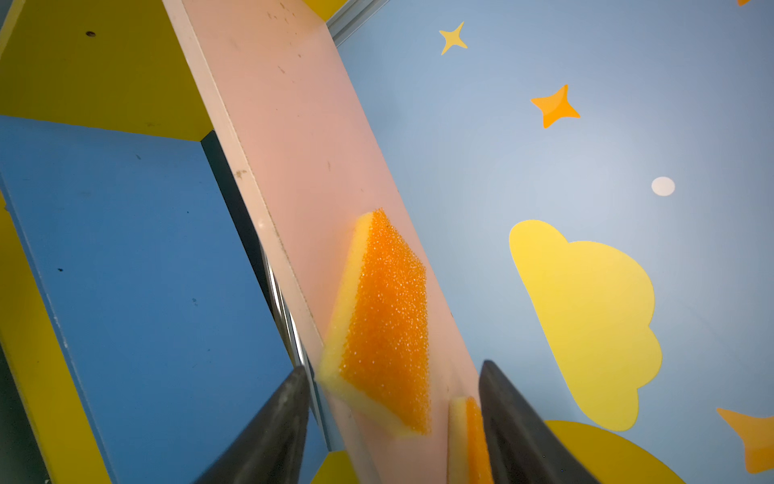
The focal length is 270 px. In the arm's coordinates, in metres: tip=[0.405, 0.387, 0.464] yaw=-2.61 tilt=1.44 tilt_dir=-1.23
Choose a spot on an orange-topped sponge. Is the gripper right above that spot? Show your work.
Orange-topped sponge: pixel (375, 364)
Going straight down, the gripper lands at: (41, 483)
Offset right in the image ≈ 0.027 m
Offset up in the image ≈ 0.020 m
Image right, in the arm's axes = (cos(yaw), sin(yaw)) = (cos(-2.61), sin(-2.61)) = (-0.862, -0.507)
Image up, in the arm's axes = (-sin(yaw), cos(yaw)) = (0.507, -0.862)
Move = offset right · image right + offset up · image up = 0.027 · (-0.862, -0.507) + 0.020 · (0.507, -0.862) = (-0.013, -0.031) m
Target = tip + move = (0.405, 0.387) + (-0.013, -0.031) = (0.392, 0.356) m
Distance to move = √((-0.013)² + (-0.031)²) = 0.034 m
Lined up (within 0.02 m)? 0.034 ≥ 0.02, so no
